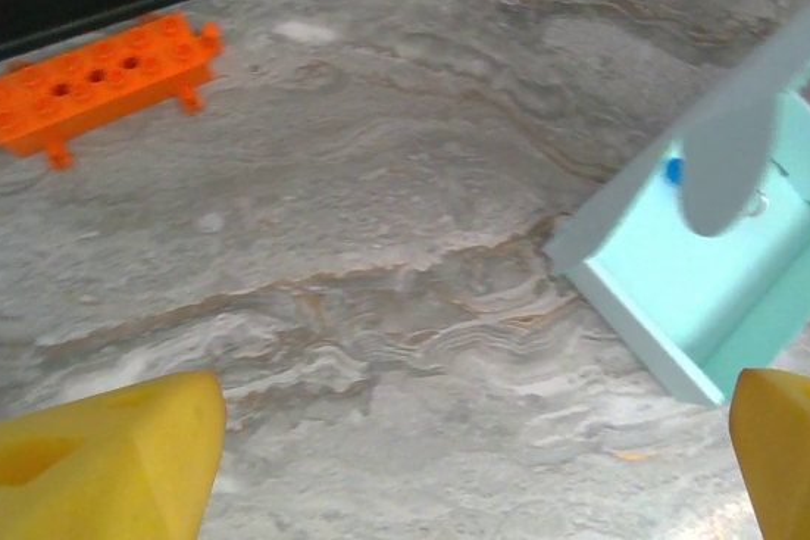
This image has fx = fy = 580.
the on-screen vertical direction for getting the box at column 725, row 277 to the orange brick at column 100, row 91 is up
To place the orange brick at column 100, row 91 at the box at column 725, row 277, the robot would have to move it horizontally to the right in the image.
